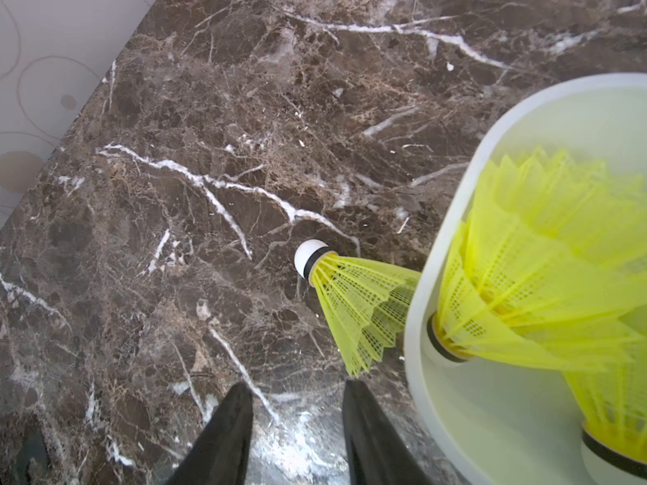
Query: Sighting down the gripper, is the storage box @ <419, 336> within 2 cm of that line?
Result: no
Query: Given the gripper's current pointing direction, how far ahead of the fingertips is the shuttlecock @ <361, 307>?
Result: 4.4 cm
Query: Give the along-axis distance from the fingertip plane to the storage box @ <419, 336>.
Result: 2.1 cm
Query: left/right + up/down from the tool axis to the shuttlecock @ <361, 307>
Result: 3.0 cm to the right, 0.1 cm up
